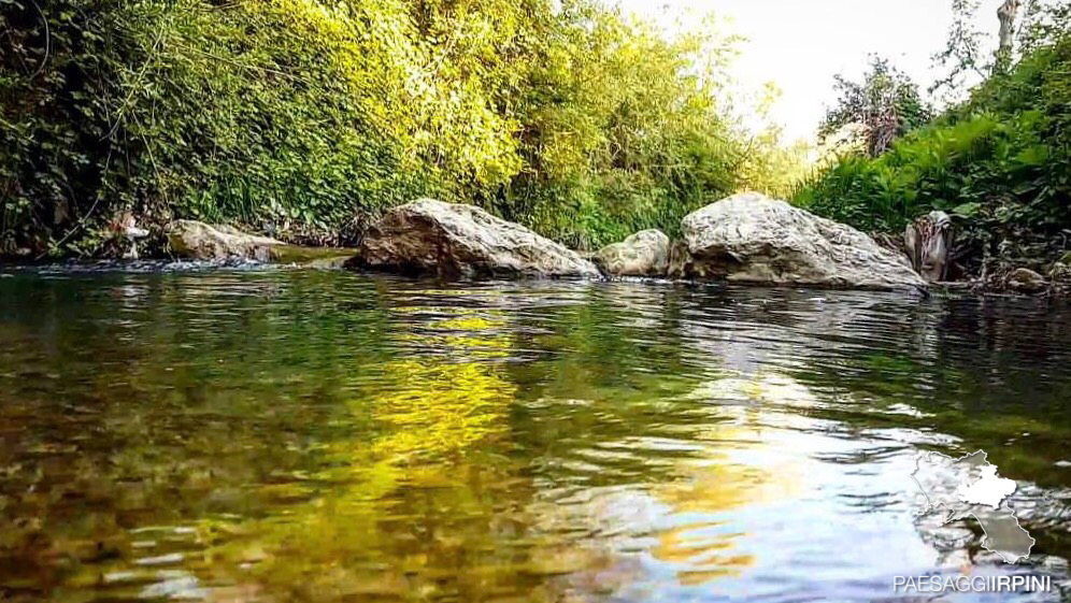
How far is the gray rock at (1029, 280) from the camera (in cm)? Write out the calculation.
Edge pixels: (1006, 276), (1047, 285)
True span ≈ 39.7 cm
Apparent span = √((1047 - 1006)² + (285 - 276)²) = 42 px
Focal length ≈ 820 px
Distance from the camera = focal length × true span / apparent span = 820 × 39.7 / 42 = 775.1 cm
